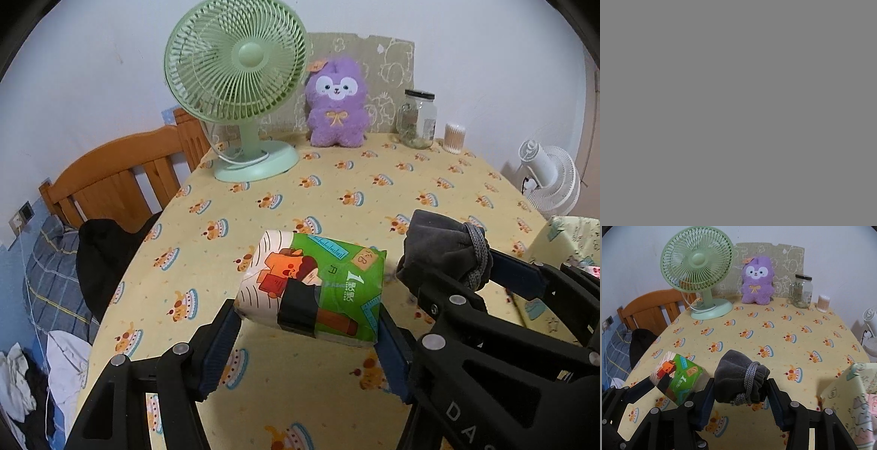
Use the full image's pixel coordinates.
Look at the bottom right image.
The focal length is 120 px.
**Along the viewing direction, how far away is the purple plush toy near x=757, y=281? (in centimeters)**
approximately 43.3 cm

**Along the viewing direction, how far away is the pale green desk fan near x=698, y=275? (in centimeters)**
approximately 28.6 cm

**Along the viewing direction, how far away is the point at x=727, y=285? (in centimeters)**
approximately 56.2 cm

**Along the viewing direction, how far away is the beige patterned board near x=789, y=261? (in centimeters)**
approximately 43.8 cm

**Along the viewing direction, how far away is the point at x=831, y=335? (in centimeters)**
approximately 28.9 cm

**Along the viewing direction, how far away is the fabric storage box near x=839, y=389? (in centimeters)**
approximately 10.1 cm

